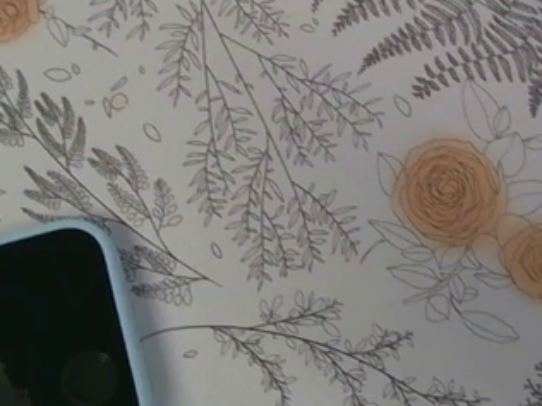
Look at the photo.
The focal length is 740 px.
Q1. Say the depth of pixel column 246, row 261. A rough figure will do. Write numbers in words.
A1. Twenty-five centimetres

Q2. Say the depth of pixel column 328, row 177. A rough figure will do. Write numbers in words.
A2. Twenty-six centimetres

Q3. Say the depth of pixel column 148, row 69. A rough figure will do. Write numbers in words.
A3. Twenty-seven centimetres

Q4. Say the depth of pixel column 177, row 43. A rough figure will do. Write numbers in words.
A4. Twenty-seven centimetres

Q5. Say the depth of pixel column 508, row 376. A rough figure will do. Write numbers in words.
A5. Twenty-four centimetres

Q6. Say the depth of pixel column 294, row 288. A rough figure will do. Write numbers in words.
A6. Twenty-five centimetres

Q7. How far off is pixel column 246, row 261 from pixel column 148, row 69? A rough figure will do. Write numbers in words.
A7. Eight centimetres

Q8. From the camera, how far is pixel column 110, row 268? A rough figure will do. Write numbers in words.
A8. Twenty-four centimetres

